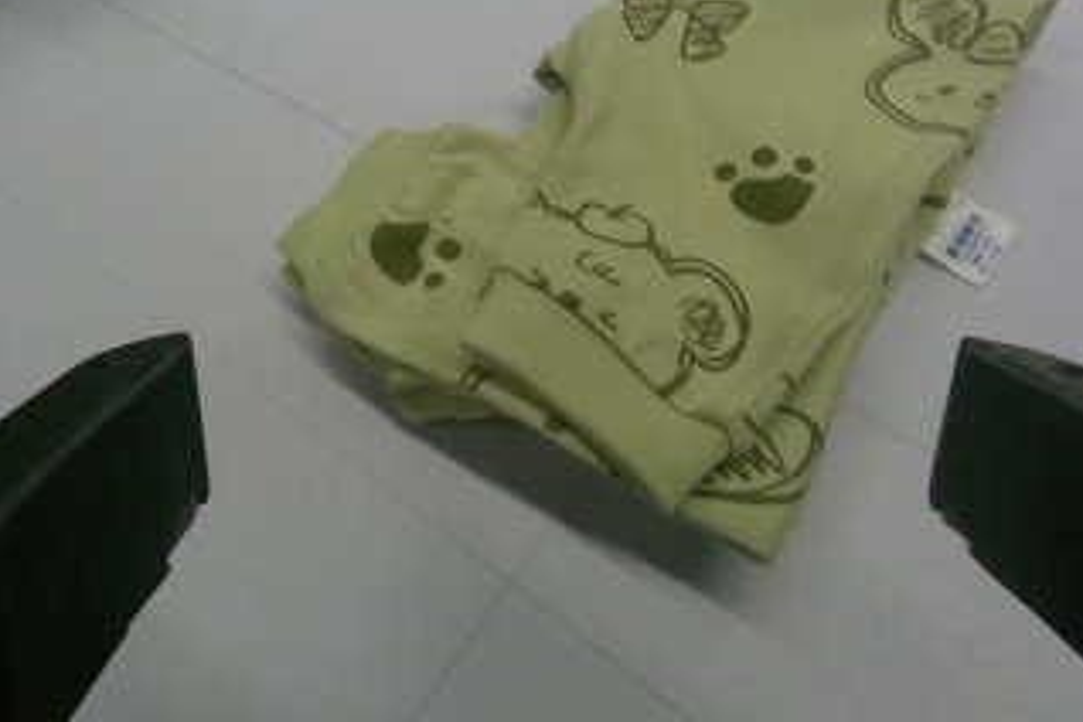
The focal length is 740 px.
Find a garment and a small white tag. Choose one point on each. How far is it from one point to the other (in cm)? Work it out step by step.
Garment: at (614, 277), depth ~ 18.9 cm
Small white tag: at (972, 236), depth ~ 22.6 cm
Difference in the image plane ~ 11.7 cm
Depth difference = 22.6 - 18.9 = 3.7 cm
Total distance = sqrt(difference in the image plane**2 + depth difference**2) = sqrt(11.7**2 + 3.7**2) = 12.3 cm
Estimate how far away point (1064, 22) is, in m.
0.270
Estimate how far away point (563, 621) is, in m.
0.183
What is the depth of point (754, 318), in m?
0.195
